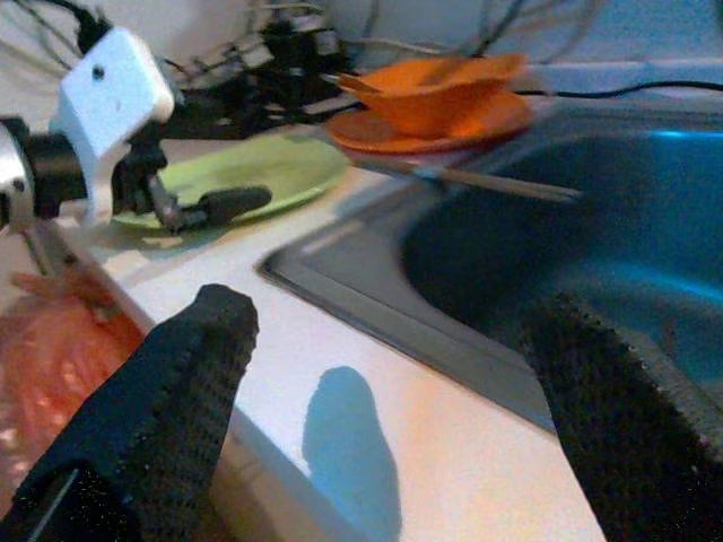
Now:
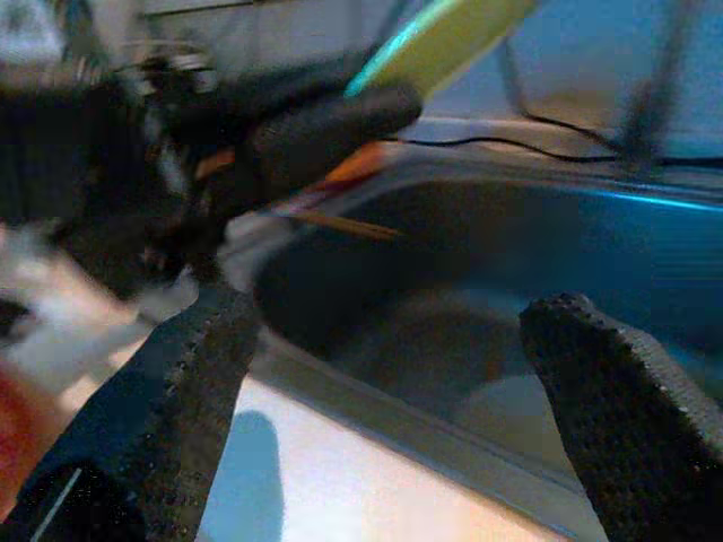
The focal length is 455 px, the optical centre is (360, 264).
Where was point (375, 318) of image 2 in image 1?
[520, 296]
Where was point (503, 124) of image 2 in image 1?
[693, 63]
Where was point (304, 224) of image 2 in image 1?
[450, 184]
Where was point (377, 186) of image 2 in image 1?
[529, 143]
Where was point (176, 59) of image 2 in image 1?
[293, 21]
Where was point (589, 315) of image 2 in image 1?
on the gripper
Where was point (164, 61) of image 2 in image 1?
[282, 24]
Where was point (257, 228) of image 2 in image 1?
[401, 189]
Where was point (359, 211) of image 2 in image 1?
[513, 169]
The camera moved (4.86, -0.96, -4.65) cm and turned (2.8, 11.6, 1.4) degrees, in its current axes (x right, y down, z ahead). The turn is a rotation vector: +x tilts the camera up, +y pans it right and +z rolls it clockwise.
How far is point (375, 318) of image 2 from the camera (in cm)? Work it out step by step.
In image 1: (520, 296)
Lens distortion: small
Without the rotation = (520, 296) rotated by (-2.8, -11.6, -1.4) degrees = (424, 314)
Parallax in x = 424 − 375 = 49 px
Pixels from centre = 424 − 360 = 64 px
Depth = (focal length × move right − pixels from centre × move ahead) ÷ parallax = (455 × 4.86 − 64 × (-4.65)) ÷ 49 = (2211.3 − (-297.6)) ÷ 49 = 2508.9 ÷ 49 = 51.2 cm
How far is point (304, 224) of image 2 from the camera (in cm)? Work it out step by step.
In image 1: (450, 184)
Lens distortion: small
Without the rotation = (450, 184) rotated by (-2.8, -11.6, -1.4) degrees = (355, 207)
Parallax in x = 355 − 304 = 51 px
Pixels from centre = 355 − 360 = -5 px
Depth = (focal length × move right − pixels from centre × move ahead) ÷ parallax = (455 × 4.86 − (-5) × (-4.65)) ÷ 51 = (2211.3 − 23.25) ÷ 51 = 2188.05 ÷ 51 = 42.9 cm
